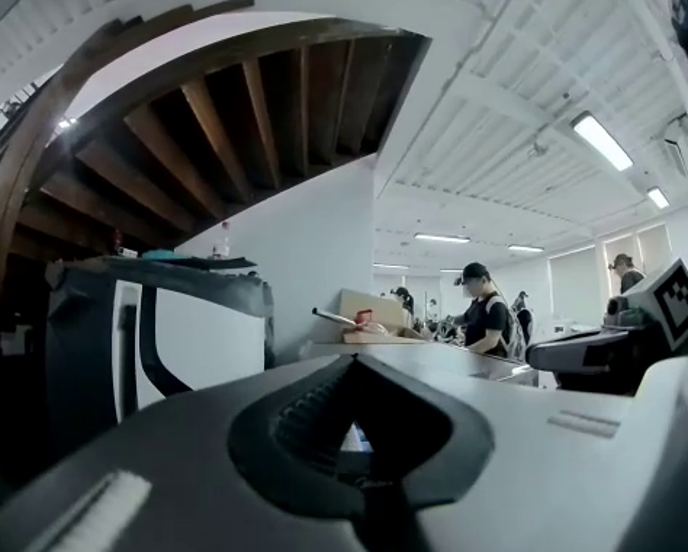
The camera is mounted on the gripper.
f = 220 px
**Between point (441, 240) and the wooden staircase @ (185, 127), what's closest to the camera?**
the wooden staircase @ (185, 127)

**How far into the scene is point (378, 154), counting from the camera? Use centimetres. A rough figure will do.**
197 centimetres

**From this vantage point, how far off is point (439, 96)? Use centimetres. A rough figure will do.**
115 centimetres

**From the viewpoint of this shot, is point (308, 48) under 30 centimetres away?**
no

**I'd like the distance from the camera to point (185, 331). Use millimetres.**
467 millimetres

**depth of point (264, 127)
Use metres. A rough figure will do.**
1.12 metres

